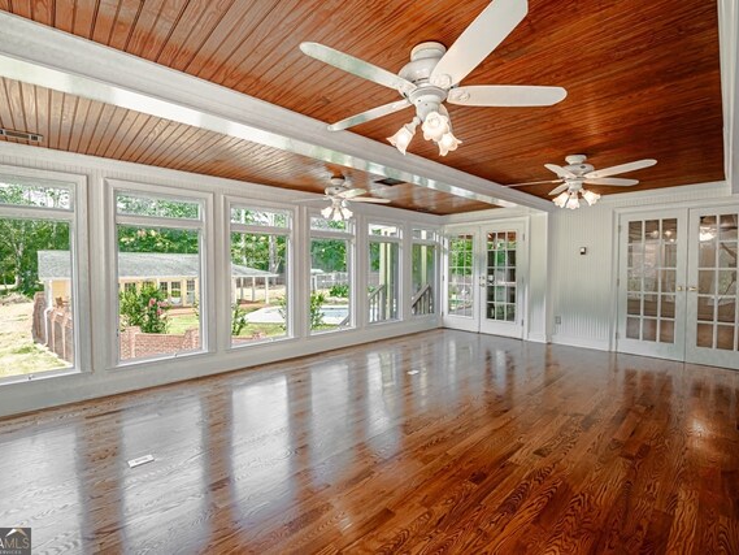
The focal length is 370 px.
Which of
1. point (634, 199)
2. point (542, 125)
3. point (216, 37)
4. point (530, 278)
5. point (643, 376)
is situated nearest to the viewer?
point (216, 37)

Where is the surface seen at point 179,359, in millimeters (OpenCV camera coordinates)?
(-2340, 1009, 4579)

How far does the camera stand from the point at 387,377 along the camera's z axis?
469cm

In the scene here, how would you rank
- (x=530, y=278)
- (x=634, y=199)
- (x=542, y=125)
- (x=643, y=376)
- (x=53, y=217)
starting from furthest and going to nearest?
(x=530, y=278) → (x=634, y=199) → (x=643, y=376) → (x=53, y=217) → (x=542, y=125)

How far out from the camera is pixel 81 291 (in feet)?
12.8

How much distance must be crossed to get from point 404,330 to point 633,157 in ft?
15.5

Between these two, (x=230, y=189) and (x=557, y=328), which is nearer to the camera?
(x=230, y=189)

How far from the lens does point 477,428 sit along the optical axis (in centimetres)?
323

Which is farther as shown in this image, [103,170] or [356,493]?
[103,170]

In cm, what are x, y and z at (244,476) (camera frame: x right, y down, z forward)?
(-83, 132, 247)

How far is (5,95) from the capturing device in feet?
8.22

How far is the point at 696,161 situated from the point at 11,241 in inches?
286

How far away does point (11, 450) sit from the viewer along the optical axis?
9.17ft

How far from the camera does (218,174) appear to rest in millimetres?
4671

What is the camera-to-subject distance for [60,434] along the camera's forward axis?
3.06 meters

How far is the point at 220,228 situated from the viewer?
4.91m

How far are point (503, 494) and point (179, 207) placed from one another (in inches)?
179

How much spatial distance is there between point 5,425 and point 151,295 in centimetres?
177

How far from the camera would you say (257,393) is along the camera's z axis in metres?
4.10

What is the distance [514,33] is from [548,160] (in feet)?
8.44

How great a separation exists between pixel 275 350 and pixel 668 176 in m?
5.77

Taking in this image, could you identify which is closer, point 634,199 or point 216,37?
point 216,37

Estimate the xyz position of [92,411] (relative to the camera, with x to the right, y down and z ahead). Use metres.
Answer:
(-2.67, 1.29, 3.57)
